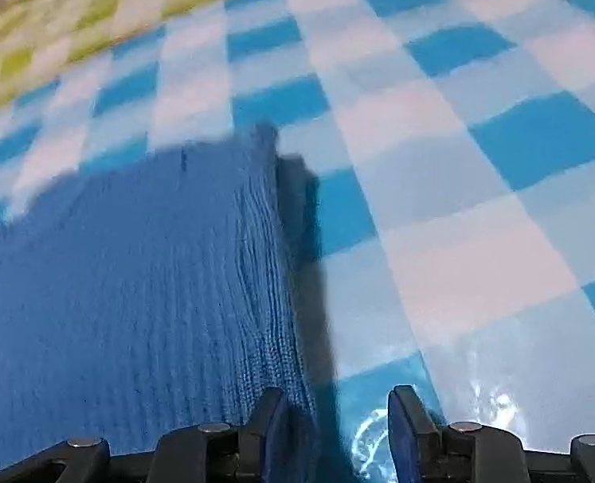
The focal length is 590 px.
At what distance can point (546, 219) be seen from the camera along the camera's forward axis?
0.203 metres

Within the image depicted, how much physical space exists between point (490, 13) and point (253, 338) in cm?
28.1

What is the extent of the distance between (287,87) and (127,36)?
260mm

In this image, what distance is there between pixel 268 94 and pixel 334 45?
6.3cm

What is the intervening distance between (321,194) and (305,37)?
7.36 inches

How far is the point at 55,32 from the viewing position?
652mm

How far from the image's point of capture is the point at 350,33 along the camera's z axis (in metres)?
0.382

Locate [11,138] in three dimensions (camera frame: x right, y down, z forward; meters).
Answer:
(-0.242, -0.088, 0.456)

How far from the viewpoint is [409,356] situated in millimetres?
182

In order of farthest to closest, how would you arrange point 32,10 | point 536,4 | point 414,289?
1. point 32,10
2. point 536,4
3. point 414,289

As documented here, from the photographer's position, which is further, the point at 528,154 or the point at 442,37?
the point at 442,37

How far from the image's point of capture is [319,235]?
0.789 ft

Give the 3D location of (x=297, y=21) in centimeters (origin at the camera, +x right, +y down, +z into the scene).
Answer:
(-0.2, -16.5, 42.5)

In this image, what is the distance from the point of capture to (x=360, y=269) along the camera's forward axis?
21.7 cm

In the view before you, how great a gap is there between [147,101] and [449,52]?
209 millimetres

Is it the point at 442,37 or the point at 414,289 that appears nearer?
the point at 414,289

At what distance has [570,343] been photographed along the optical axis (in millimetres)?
163

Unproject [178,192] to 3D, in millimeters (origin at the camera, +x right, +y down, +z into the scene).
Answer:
(-51, -21, 254)

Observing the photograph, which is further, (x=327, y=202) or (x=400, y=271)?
(x=327, y=202)

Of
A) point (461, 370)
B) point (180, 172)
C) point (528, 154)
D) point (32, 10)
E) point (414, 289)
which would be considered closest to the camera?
point (461, 370)

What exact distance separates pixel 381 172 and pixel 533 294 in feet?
0.323

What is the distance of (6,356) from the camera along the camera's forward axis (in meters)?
0.209

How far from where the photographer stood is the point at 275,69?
1.224ft
